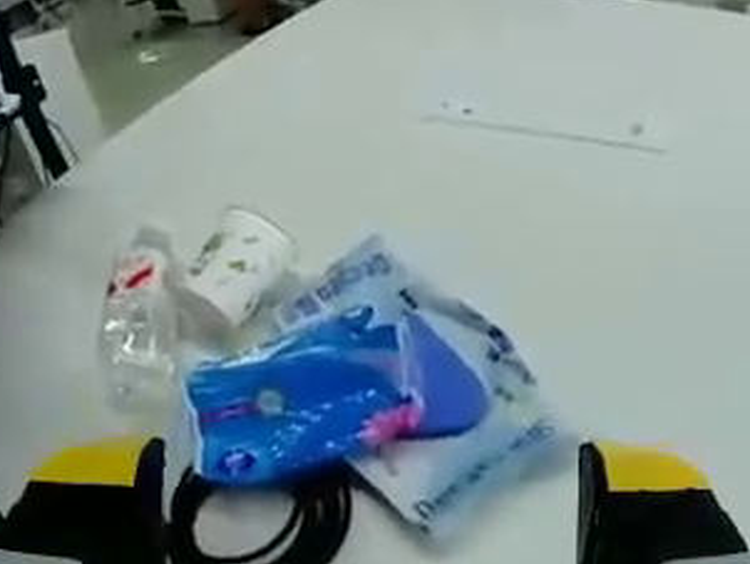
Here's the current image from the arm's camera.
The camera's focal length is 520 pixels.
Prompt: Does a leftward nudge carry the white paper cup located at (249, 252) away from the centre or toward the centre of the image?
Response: away from the centre

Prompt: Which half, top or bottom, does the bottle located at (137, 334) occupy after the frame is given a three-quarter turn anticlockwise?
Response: top

